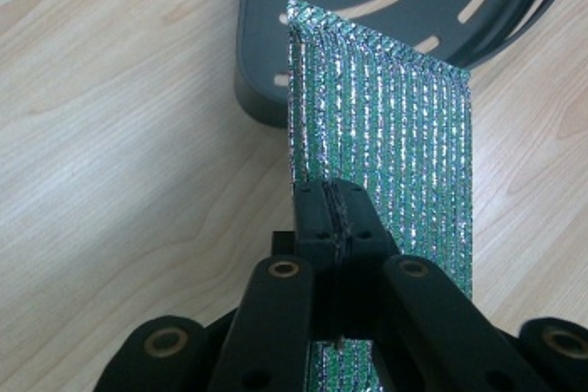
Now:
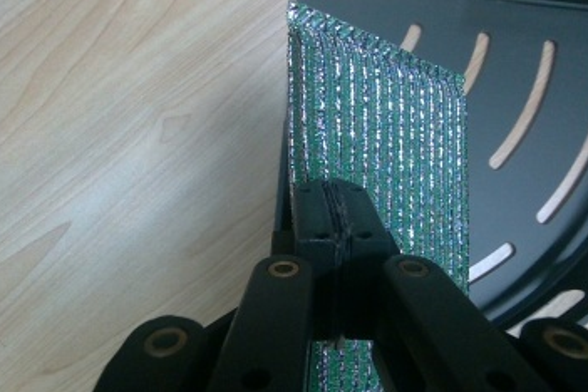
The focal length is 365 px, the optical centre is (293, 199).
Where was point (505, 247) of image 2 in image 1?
[432, 39]
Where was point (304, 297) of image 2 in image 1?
on the gripper
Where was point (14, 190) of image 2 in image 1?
out of view
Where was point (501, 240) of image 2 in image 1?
[430, 33]
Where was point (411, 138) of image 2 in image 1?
moved
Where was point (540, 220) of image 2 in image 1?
[460, 21]
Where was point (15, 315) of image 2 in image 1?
[0, 62]
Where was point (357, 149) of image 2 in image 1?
moved
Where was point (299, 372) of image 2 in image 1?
on the gripper
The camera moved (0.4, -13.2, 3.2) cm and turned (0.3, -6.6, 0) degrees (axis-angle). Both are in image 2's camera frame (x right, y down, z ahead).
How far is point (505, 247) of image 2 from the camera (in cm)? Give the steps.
In image 1: (432, 39)
Lens distortion: small
With the camera's turn undone = (432, 39) rotated by (-0.3, 6.6, 0) degrees = (482, 33)
Disparity in y = 33 - 247 = -214 px
Pixels from centre = 33 - 199 = -166 px
Depth = (focal length * move down - pixels from centre * move ahead) / disparity = (365 * (-13.2) - (-166) * 3.2) / (-214) = (-4818 - (-531.2)) / (-214) = -4286.8 / (-214) = 20.0 cm
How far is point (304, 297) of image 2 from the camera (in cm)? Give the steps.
In image 1: it moves with the camera, so can't triangulate
Estimated depth: about 6.5 cm
